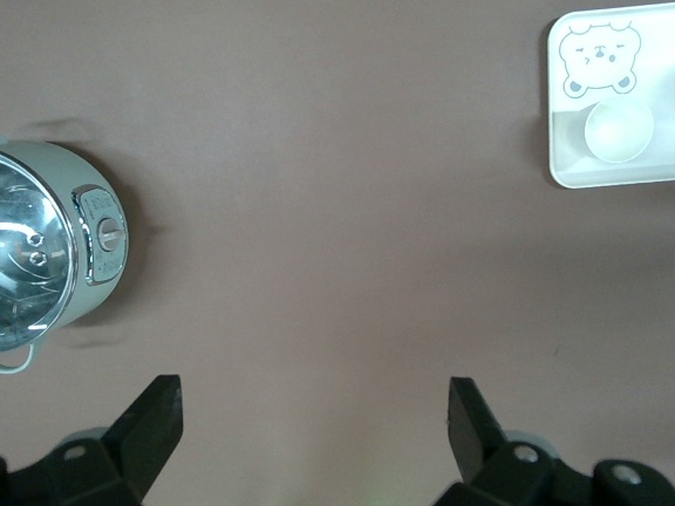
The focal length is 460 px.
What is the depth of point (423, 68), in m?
0.588
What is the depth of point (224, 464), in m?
0.694
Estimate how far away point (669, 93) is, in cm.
58.5
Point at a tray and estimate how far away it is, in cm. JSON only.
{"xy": [629, 69], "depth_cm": 58.1}
